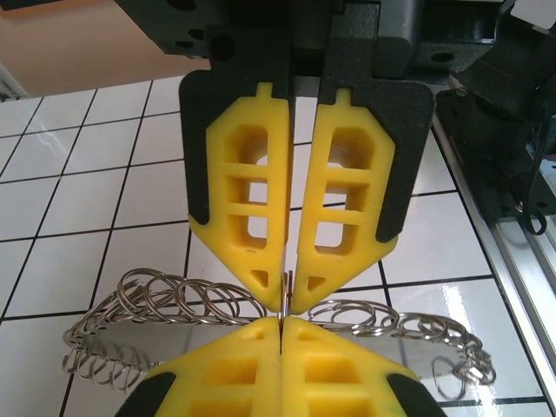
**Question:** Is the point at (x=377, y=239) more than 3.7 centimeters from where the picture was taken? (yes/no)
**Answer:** Yes.

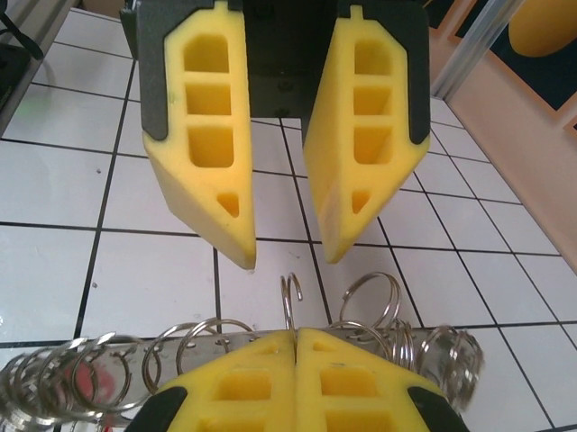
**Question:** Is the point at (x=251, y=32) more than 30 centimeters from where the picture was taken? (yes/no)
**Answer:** No.

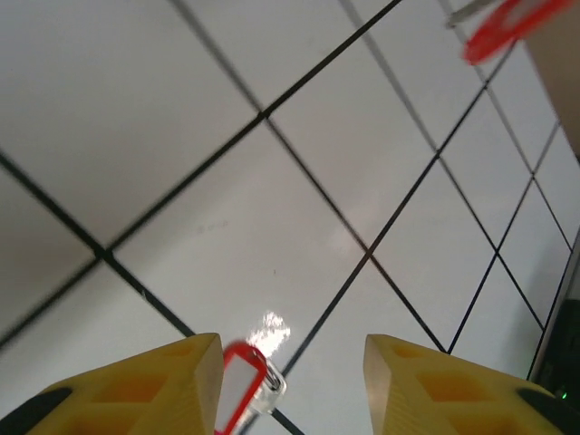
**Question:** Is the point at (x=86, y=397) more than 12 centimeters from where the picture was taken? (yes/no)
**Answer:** No.

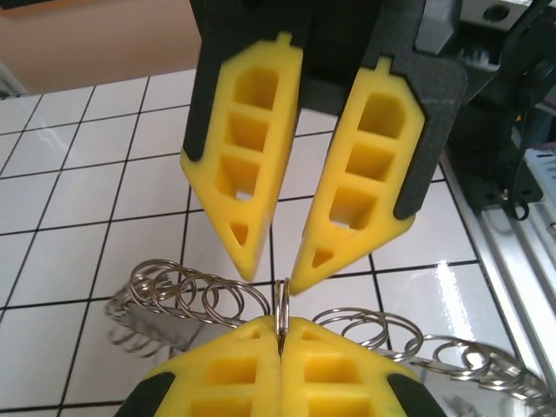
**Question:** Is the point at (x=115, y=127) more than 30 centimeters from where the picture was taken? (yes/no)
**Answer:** Yes.

